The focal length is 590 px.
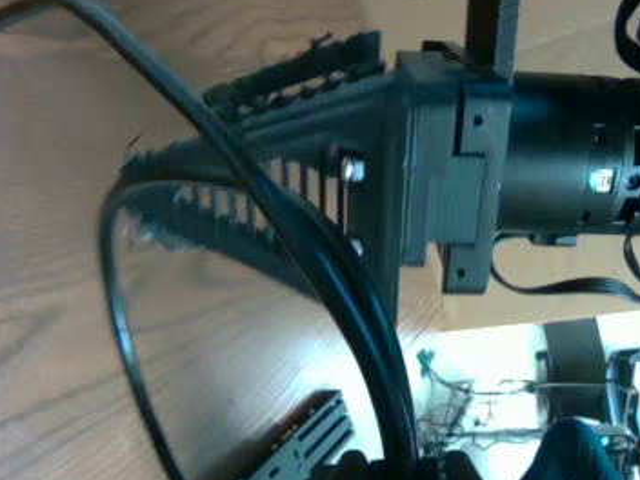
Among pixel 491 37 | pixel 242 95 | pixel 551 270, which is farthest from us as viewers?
pixel 551 270

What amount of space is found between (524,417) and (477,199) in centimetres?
336.2

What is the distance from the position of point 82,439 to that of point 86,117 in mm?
251

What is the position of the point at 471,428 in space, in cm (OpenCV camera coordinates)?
(75.3, 93.3, 281.0)

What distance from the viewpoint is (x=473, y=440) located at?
9.128ft

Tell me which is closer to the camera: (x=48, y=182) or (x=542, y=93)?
(x=542, y=93)

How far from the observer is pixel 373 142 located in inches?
5.63

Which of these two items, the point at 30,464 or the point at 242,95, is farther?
the point at 30,464

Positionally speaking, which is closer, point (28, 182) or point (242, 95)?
point (242, 95)

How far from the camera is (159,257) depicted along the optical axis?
1.770 feet

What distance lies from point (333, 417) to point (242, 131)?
563mm

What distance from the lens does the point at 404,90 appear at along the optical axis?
0.459 feet

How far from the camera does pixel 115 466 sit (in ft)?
1.553

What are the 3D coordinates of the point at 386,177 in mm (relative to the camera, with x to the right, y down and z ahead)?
(16, -15, 143)

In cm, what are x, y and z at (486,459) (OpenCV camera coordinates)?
(81.6, 107.5, 276.0)

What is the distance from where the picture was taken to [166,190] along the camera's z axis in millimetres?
163

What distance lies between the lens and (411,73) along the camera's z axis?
0.496ft

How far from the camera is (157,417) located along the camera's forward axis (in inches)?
19.98

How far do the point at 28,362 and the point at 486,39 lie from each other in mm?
393

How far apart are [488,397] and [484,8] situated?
3038mm

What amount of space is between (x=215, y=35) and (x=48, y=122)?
228 millimetres

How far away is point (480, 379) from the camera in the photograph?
2.972 m

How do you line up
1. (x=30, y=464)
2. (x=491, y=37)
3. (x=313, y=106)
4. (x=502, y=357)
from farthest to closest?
(x=502, y=357)
(x=30, y=464)
(x=491, y=37)
(x=313, y=106)
